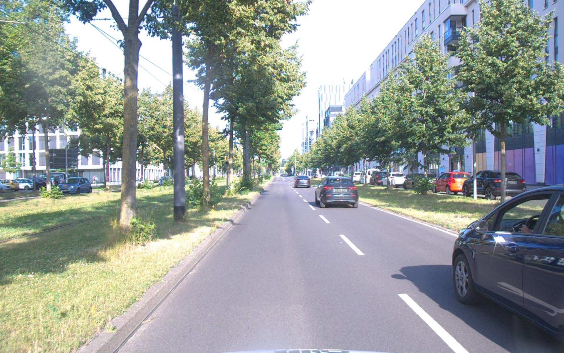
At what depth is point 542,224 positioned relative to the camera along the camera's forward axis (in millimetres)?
4968

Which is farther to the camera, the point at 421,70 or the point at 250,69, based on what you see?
the point at 421,70

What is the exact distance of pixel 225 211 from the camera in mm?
16889

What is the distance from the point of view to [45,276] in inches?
267

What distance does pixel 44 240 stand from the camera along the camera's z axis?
10.7m

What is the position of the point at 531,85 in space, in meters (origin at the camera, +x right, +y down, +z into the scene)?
(9.26, -3.16, 17.93)

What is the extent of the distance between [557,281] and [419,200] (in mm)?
20828

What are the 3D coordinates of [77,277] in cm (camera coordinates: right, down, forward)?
(-290, 137, 658)

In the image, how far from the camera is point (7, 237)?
10892 mm

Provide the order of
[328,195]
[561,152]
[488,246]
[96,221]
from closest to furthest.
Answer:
[488,246]
[96,221]
[328,195]
[561,152]

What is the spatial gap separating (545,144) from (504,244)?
39.8 meters

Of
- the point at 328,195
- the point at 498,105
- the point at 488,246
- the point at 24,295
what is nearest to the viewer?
the point at 488,246

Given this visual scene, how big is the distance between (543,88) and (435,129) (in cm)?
1049

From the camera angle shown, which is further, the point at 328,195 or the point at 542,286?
the point at 328,195

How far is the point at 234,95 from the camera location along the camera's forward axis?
87.1ft

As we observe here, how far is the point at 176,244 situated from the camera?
30.0 ft

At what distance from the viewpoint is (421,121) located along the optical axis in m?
29.8

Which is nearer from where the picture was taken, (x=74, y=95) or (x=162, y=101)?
(x=74, y=95)

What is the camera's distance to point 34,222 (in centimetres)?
1450

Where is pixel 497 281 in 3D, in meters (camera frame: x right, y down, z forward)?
(2.19, 1.07, 4.92)

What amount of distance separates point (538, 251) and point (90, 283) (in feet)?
17.2

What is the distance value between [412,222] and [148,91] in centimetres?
3919

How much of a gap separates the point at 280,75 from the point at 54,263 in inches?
871
